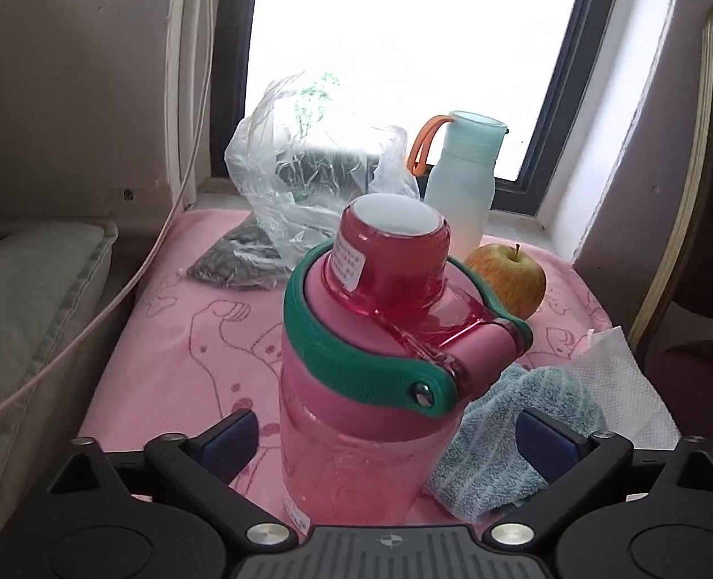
> closer to camera: the spot at (587, 246) or the spot at (507, 531)?
The spot at (507, 531)
> Is the spot at (667, 436) in excess of 60 centimetres from the lens?
No
> How much more distant from the viewpoint is the spot at (511, 118) than the spot at (122, 64)? (Unit: centimeters) A rough figure will do. Write numbers in words.
Twenty centimetres
> Find the real distance, not the image one, between the spot at (507, 531) and the spot at (667, 436). (Unit: centimeters) A rough figure will do. Write numbers in words.
Thirty-one centimetres
> Assess if the spot at (598, 238) is at a larger distance from the camera than the spot at (324, 143).
Yes
